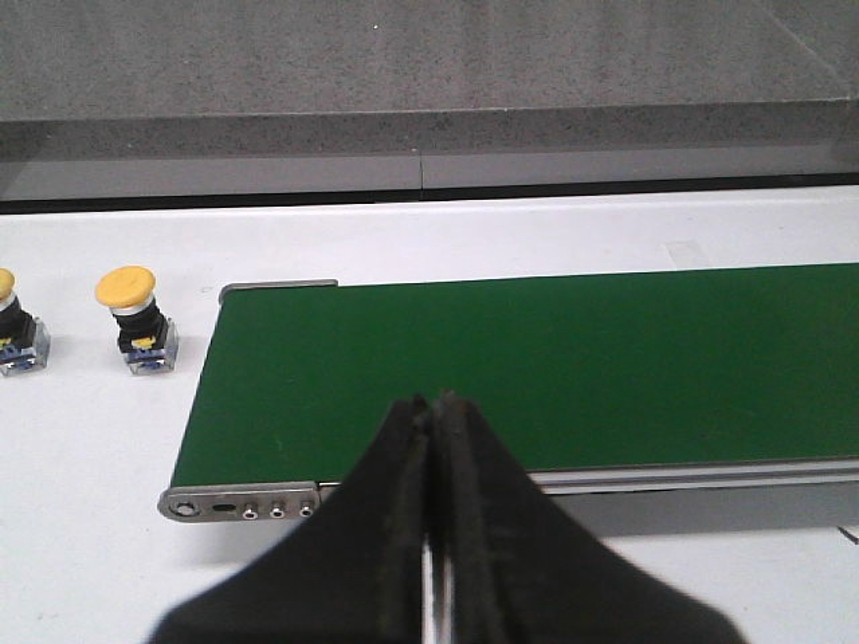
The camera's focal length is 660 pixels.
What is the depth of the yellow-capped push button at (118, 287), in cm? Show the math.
True span ~ 3.7 cm
Edge pixels: (97, 287), (153, 287)
Span in the image = 153 - 97 = 56 px
Depth = focal length * true span / span in the image = 660 * 3.7 / 56 = 43.6 cm
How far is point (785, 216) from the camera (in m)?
0.605
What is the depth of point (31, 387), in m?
0.478
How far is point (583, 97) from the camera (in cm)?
58.0
